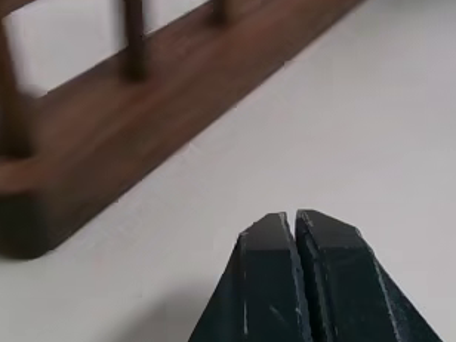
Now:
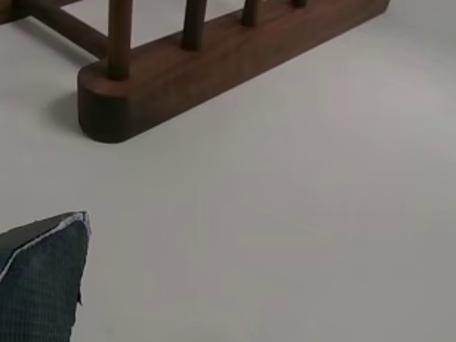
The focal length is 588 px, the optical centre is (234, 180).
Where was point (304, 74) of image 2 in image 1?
[311, 83]
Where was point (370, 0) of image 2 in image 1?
out of view
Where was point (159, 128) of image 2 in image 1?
[104, 216]
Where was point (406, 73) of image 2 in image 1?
[451, 55]
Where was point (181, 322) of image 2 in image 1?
out of view
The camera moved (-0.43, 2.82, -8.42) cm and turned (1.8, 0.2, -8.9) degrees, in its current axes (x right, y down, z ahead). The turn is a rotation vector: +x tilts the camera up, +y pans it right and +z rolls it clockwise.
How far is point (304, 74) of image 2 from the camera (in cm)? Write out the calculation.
Same point in image 1: (311, 83)
Lens distortion: small
Corrected for the turn = (311, 83) rotated by (-1.8, -0.2, 8.9) degrees = (321, 115)
Shift in y = 115 - 74 = 41 px
Pixels from centre = 115 - 180 = -65 px
Depth = (focal length * move down - pixels from centre * move ahead) / shift = (588 * 2.82 - (-65) * (-8.42)) / 41 = (1658.16 - 547.3) / 41 = 1110.86 / 41 = 27.1 cm
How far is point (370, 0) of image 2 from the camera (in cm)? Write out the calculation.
Same point in image 1: out of view, so can't triangulate
Depth by eye ~ 32.2 cm
